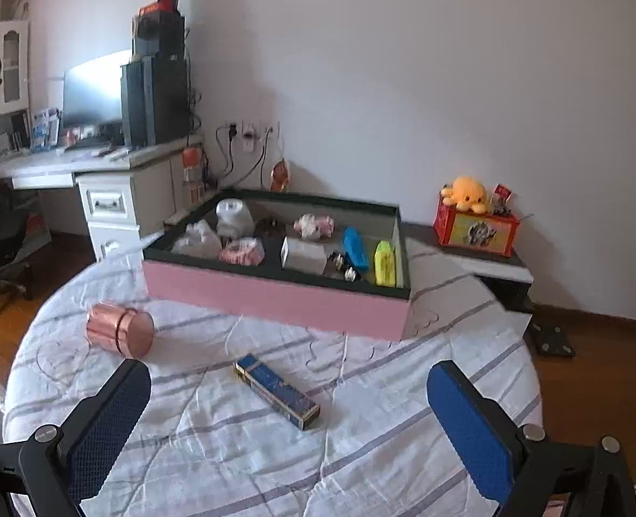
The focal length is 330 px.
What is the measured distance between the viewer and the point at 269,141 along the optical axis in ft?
4.401

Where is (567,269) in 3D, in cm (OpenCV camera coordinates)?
(128.0, 4.1, 134.0)

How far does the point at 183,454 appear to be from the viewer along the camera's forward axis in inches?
6.98

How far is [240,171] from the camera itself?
1.409 metres

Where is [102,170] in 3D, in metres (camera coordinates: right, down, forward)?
(-0.748, -0.318, 0.958)

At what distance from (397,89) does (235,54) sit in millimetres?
684

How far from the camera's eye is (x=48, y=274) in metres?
1.478

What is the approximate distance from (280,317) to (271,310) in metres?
0.011

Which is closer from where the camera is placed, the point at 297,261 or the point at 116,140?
the point at 297,261

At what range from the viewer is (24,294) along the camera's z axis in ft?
4.146

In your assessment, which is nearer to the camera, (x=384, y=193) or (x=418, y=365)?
(x=418, y=365)

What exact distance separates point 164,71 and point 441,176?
1183mm

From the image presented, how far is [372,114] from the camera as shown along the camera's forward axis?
122.5cm

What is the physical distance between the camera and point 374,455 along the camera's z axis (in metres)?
0.190

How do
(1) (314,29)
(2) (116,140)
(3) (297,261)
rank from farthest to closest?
(2) (116,140) → (1) (314,29) → (3) (297,261)

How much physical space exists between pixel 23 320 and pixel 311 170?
1571 mm

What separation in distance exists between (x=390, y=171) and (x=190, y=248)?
1123 mm

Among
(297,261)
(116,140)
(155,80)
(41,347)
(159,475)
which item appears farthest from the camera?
(116,140)

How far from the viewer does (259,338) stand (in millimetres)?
290

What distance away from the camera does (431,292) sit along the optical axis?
371mm

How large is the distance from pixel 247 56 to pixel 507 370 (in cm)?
139.4

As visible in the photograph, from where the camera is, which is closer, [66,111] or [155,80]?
[155,80]

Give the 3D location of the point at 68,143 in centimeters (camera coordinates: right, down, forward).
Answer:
(-140.0, -68.1, 141.4)
